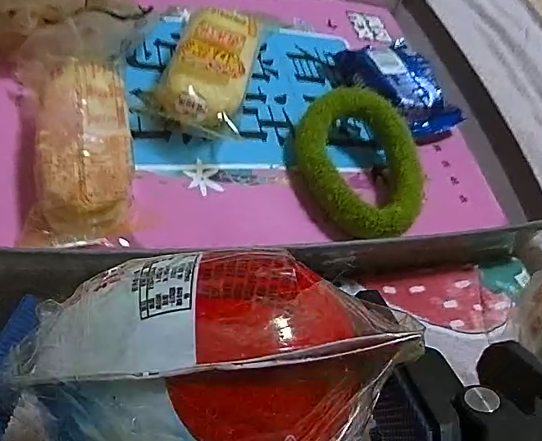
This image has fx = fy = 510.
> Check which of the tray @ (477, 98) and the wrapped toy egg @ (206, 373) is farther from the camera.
That's the tray.
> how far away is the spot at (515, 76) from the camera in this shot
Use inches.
The spot at (515, 76) sits about 15.8 inches away.
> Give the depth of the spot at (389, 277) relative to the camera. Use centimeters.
Close to 24.3 centimeters.
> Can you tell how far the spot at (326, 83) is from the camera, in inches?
It's about 12.0 inches away.
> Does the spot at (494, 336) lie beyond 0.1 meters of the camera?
yes
